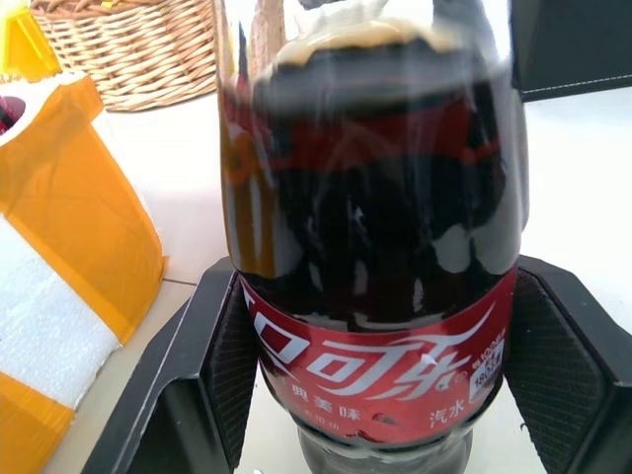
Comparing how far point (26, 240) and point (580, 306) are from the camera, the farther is point (26, 240).
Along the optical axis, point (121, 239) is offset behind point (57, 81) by three centimetres.
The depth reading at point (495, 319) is six centimetres.
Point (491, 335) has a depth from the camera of six centimetres.
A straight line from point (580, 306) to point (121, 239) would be seventeen centimetres long.
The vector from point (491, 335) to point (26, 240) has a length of fourteen centimetres.
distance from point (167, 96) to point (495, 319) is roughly thirty-seven centimetres
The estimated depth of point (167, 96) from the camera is thirty-six centimetres.
